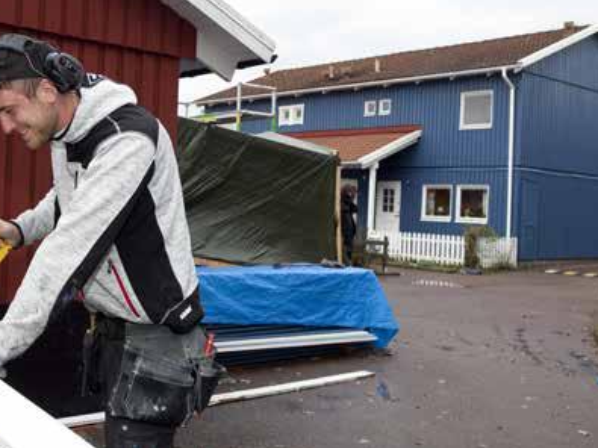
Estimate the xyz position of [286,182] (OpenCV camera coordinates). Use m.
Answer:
(-0.17, -0.56, 10.91)

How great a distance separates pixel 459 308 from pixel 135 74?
8.30 metres

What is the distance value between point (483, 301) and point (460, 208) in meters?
8.82

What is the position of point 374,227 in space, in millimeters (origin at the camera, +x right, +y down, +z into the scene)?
(2149, 108, 23627)

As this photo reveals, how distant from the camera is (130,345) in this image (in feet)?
7.91

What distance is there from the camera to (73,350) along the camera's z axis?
528cm

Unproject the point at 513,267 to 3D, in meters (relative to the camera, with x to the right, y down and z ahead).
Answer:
(5.42, 1.09, 21.27)

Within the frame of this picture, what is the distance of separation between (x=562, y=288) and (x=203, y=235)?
9.88 meters

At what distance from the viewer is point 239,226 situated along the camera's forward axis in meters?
10.1

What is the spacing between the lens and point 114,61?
6265 mm

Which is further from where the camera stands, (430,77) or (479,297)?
(430,77)

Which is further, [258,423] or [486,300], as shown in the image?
[486,300]

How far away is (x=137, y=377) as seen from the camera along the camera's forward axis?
94.3 inches

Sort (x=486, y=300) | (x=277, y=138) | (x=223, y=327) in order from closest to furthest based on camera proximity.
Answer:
(x=223, y=327) < (x=277, y=138) < (x=486, y=300)

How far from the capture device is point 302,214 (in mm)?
11140

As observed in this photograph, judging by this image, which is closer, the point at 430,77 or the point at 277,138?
the point at 277,138

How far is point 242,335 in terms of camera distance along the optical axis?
7.49 metres

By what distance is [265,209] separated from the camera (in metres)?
10.5

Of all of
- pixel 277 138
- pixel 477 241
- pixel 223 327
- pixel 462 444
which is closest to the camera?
pixel 462 444

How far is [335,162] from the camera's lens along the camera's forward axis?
11759 mm

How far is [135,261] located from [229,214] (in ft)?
25.6

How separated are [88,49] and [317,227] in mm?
5797

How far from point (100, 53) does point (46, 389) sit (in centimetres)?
260
